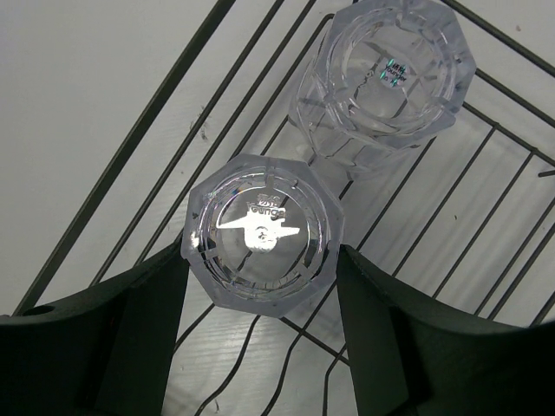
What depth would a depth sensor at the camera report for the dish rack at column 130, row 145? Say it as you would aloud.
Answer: One hundred forty-seven millimetres.
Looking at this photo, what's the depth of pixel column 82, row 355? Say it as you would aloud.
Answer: Sixty-six millimetres.
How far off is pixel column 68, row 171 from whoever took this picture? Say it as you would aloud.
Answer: Two hundred sixty-one millimetres.
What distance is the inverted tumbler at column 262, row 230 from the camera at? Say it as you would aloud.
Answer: One hundred forty-three millimetres.
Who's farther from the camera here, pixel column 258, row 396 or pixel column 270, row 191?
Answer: Pixel column 258, row 396.
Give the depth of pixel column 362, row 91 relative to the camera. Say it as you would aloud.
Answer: One hundred forty-five millimetres.
